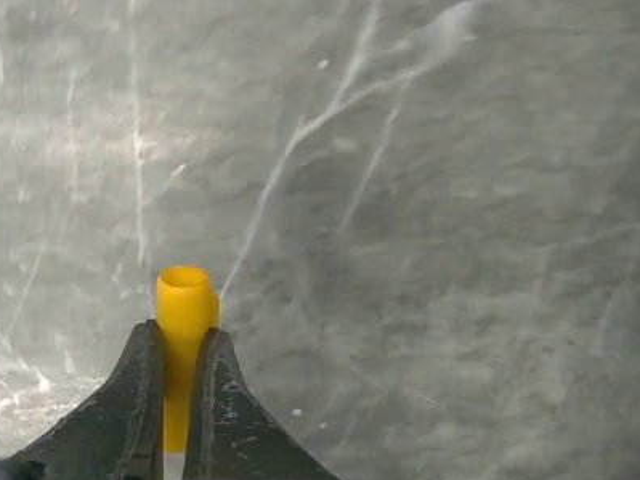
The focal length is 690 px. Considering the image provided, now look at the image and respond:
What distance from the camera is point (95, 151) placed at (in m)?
0.237

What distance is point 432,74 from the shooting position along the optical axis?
0.254 metres

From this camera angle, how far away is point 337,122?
25.0cm

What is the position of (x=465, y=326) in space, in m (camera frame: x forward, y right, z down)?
(0.264, 0.052, 0.032)

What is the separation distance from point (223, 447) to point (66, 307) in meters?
0.177

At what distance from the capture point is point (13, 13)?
22.9 centimetres

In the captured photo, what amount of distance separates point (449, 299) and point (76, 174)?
0.142 meters

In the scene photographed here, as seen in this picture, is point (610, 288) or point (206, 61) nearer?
point (206, 61)

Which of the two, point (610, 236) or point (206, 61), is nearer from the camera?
point (206, 61)

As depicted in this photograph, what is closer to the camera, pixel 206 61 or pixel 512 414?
pixel 206 61

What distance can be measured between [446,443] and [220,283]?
4.12 inches

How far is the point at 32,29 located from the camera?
230 mm

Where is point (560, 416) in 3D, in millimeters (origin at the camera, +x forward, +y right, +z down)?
(273, 89, 66)

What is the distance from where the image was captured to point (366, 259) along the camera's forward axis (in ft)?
0.839

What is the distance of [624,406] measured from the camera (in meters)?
0.276

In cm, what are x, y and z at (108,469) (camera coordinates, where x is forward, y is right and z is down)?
(7.2, -2.3, 2.5)

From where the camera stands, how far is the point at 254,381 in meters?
0.253

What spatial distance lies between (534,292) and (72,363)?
17.1 cm

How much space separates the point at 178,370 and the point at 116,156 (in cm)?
14.5

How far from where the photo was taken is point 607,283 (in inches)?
10.65

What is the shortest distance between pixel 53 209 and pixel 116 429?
169 millimetres
